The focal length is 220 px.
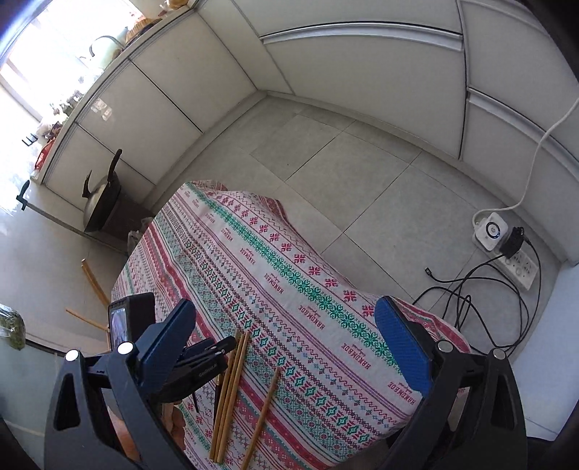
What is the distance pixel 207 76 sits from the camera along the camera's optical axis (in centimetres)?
88.3

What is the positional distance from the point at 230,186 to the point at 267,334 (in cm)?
74.9

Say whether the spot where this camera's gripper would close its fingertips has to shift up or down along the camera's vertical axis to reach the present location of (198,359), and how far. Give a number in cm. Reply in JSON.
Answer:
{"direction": "down", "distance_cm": 9.1}

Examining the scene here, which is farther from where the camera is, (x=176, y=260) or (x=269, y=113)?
(x=269, y=113)

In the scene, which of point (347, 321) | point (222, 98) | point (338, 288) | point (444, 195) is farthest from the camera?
point (222, 98)

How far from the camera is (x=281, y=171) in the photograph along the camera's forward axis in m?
0.80

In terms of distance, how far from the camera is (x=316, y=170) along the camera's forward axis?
720mm

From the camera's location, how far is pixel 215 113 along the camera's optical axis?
41.73 inches

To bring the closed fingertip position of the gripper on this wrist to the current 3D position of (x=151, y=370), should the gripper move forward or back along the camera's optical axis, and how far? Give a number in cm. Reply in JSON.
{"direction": "back", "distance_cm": 6.9}

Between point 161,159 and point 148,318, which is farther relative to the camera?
point 161,159

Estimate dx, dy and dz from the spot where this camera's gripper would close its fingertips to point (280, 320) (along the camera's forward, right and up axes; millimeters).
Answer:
(144, -7, -68)

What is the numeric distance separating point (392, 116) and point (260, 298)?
0.59 meters

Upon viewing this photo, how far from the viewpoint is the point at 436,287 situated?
0.41 metres

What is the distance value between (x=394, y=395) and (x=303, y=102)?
1111 millimetres

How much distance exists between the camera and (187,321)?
0.10m

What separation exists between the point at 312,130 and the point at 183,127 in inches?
27.95

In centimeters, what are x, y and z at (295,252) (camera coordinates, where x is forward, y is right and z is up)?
(30.9, 1.3, -1.9)

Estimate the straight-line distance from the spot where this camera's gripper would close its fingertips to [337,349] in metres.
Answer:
0.14

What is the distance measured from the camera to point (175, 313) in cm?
8.8

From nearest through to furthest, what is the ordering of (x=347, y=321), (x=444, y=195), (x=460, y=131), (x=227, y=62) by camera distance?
(x=347, y=321), (x=460, y=131), (x=444, y=195), (x=227, y=62)

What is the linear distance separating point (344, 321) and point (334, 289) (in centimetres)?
4.1

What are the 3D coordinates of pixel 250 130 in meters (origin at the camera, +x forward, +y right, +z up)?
(1.042, -0.183, 0.557)

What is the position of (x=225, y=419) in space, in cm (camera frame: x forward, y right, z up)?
(23.5, -8.7, -26.0)

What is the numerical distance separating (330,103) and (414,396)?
88.2 centimetres

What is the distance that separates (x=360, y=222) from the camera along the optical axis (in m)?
0.57

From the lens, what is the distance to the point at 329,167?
0.70 metres

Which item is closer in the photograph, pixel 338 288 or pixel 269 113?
pixel 338 288
